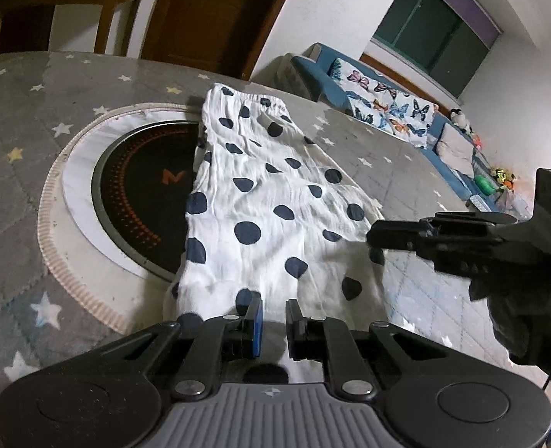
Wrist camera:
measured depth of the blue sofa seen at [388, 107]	82.9in
